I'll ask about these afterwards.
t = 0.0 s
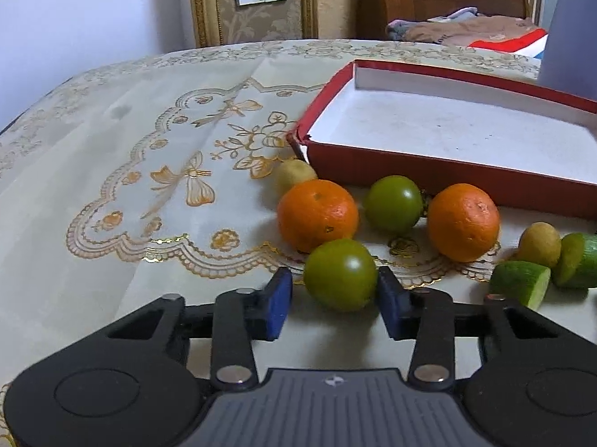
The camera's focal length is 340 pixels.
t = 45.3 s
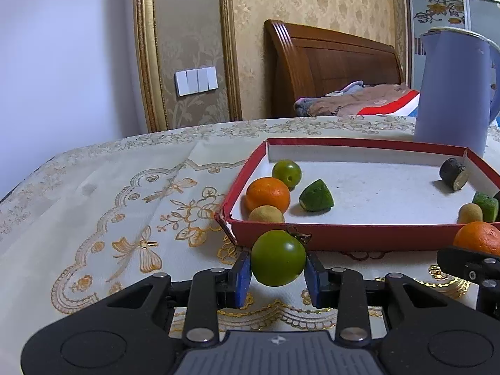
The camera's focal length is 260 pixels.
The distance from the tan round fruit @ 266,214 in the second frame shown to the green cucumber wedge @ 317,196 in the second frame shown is 6.0 cm.
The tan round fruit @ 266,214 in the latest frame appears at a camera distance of 21.9 cm.
